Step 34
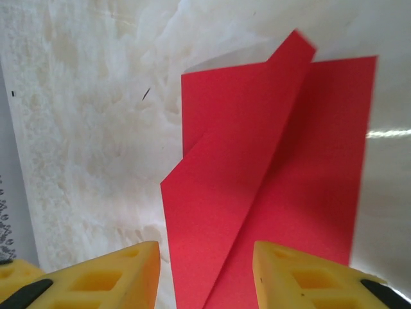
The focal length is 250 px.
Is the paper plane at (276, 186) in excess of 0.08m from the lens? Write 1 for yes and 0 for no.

1

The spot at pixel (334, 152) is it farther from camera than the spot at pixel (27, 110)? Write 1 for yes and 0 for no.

0

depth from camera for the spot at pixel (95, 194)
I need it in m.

About 0.26m.

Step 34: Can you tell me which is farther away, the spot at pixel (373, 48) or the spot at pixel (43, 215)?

The spot at pixel (43, 215).

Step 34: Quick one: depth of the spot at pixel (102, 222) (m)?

About 0.26m.

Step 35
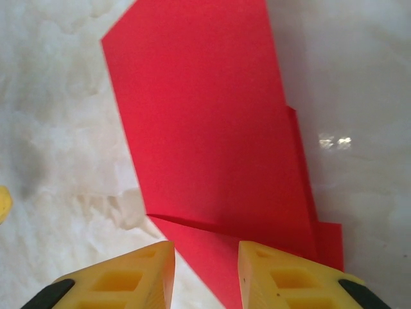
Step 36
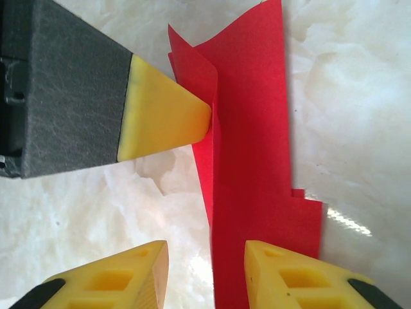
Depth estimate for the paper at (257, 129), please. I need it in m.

About 0.12m.

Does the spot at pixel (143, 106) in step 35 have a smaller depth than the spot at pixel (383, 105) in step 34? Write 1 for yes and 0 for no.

0

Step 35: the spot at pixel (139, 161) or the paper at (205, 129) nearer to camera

The paper at (205, 129).

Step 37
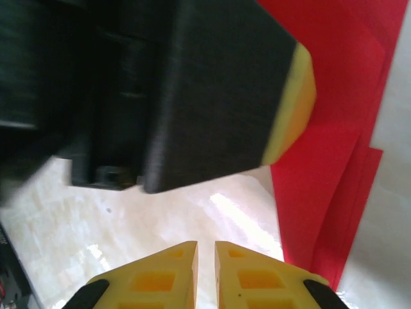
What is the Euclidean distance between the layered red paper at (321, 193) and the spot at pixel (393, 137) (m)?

About 0.03m.

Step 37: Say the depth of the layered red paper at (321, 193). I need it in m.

About 0.10m.

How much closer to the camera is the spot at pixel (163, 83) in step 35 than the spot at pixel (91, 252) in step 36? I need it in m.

0.07m.

